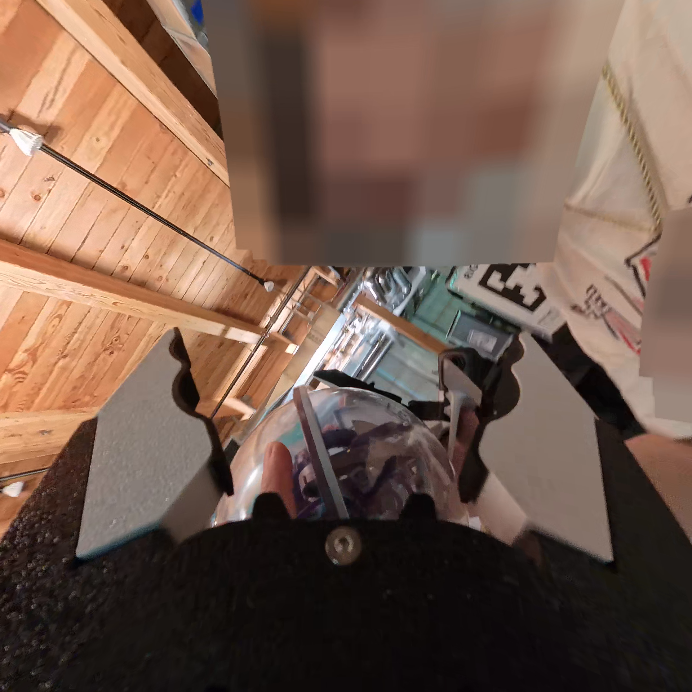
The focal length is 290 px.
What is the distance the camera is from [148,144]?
1947mm

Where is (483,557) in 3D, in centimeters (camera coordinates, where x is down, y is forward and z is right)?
(3.5, 4.9, 2.3)

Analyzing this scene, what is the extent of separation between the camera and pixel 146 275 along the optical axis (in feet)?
7.957

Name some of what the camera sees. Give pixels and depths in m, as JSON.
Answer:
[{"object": "timber ceiling", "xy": [94, 209], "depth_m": 1.910}]

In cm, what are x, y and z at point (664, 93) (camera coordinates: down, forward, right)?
(-14.4, 16.5, 18.1)

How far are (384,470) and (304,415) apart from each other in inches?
2.11

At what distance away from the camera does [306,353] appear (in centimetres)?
402.0

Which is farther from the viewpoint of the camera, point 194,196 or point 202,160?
point 194,196

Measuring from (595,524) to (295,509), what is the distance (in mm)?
122

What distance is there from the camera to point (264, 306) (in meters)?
3.928

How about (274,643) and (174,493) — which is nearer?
(274,643)

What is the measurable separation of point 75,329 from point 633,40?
302.5 centimetres

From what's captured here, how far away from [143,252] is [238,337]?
1201 mm

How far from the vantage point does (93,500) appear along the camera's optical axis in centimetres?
6.0

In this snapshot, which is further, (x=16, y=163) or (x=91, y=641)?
(x=16, y=163)

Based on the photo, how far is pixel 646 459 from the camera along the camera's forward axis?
1.046 feet

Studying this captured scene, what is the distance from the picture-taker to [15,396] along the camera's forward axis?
2143 millimetres

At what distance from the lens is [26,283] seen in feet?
5.083
